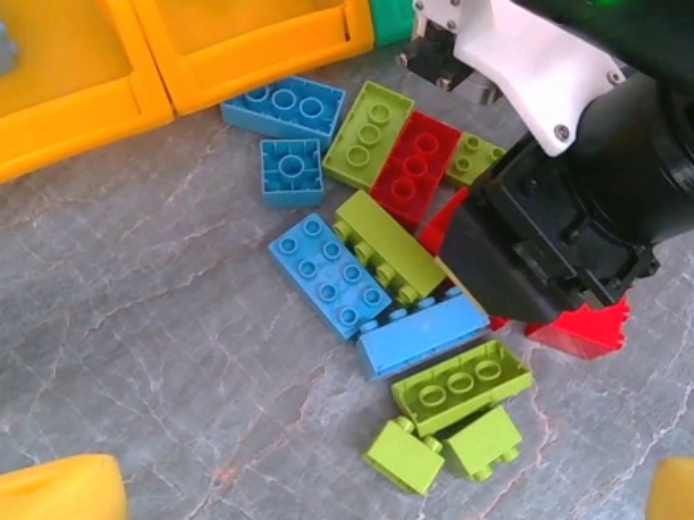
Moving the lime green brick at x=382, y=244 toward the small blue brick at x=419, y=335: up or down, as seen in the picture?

Down

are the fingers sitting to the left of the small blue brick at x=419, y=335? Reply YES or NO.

YES

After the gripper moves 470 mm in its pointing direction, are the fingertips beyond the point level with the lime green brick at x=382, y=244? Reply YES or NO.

YES

